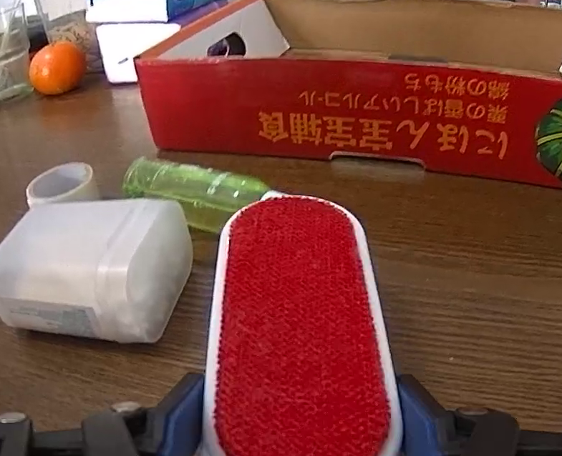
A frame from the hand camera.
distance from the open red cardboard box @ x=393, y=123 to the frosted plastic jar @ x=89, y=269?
188 millimetres
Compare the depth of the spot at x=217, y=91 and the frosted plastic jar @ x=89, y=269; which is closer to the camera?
The frosted plastic jar @ x=89, y=269
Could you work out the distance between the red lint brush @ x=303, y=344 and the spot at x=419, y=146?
204 millimetres
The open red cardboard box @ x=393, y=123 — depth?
302 millimetres
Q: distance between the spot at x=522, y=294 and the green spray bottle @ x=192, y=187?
168 millimetres
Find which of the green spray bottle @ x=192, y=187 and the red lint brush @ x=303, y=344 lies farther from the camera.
The green spray bottle
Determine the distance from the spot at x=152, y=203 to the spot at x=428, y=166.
167 millimetres
